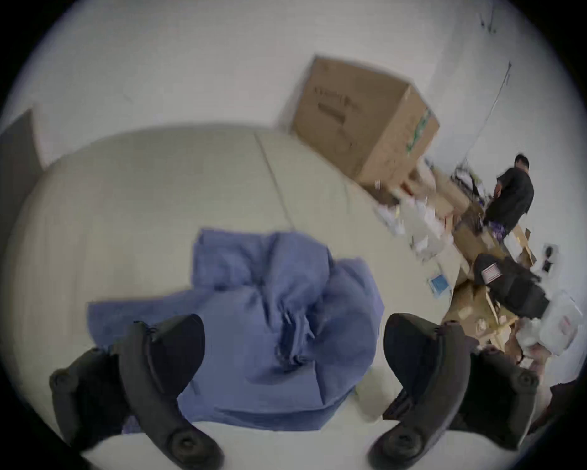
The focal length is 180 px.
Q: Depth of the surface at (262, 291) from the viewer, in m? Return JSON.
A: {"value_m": 0.269}
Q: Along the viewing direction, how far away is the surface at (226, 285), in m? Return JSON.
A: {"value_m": 0.269}
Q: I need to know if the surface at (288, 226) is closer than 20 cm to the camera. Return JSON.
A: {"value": false}
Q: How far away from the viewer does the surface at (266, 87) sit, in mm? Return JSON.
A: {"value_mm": 724}
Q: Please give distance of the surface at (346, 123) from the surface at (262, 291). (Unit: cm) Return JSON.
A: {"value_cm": 77.7}
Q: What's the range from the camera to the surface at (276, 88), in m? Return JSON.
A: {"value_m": 0.759}
